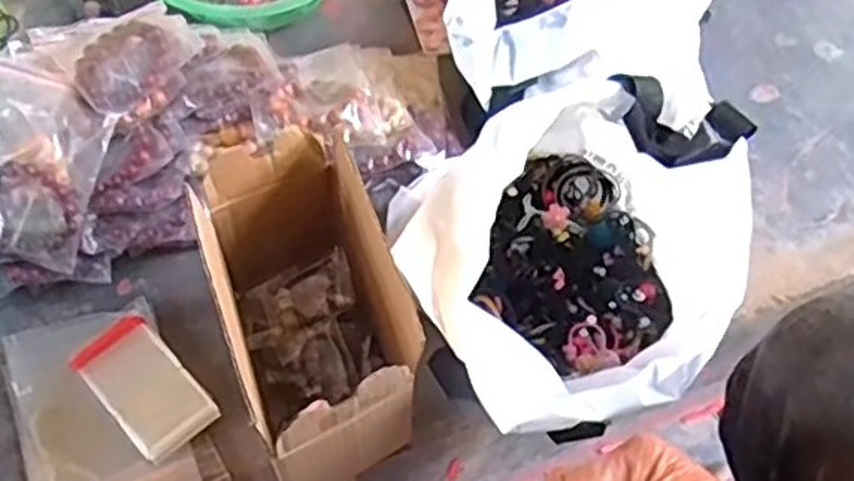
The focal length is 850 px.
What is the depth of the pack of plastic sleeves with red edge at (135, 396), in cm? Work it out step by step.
Edges: (100, 332), (189, 441)
True size ~ 11.2 cm
Size in pixels = sqrt((189 - 100)**2 + (441 - 332)**2) = 141 px
Depth = focal length * true size / size in pixels = 850 * 11.2 / 141 = 67.5 cm
